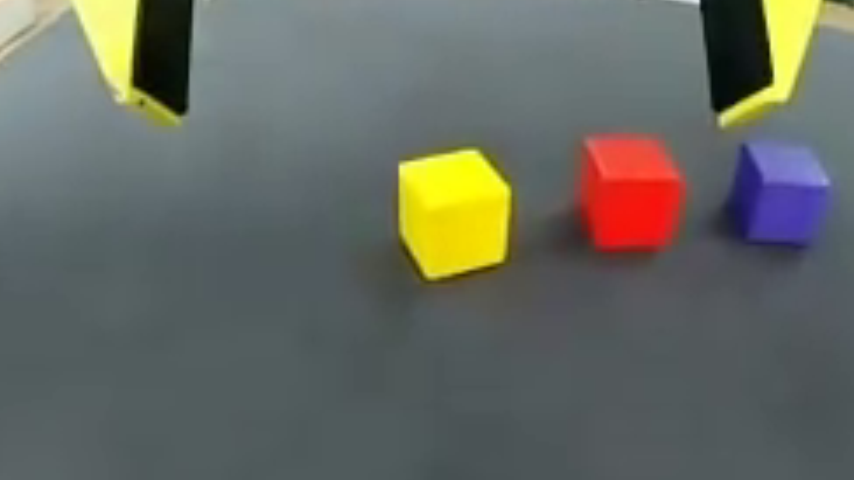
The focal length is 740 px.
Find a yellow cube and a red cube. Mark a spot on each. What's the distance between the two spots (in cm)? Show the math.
Yellow cube: at (449, 190), depth ≈ 24.4 cm
Red cube: at (631, 180), depth ≈ 25.0 cm
Gap in the image plane ≈ 6.6 cm
Depth gap = 25.0 - 24.4 = 0.6 cm
Total distance = sqrt(gap in the image plane^2 + depth gap^2) = sqrt(6.6^2 + 0.6^2) = 6.6 cm
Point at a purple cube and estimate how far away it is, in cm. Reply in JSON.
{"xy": [778, 201], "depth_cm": 25.8}
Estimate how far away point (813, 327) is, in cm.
23.5
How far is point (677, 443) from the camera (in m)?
0.201
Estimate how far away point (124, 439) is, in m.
0.205
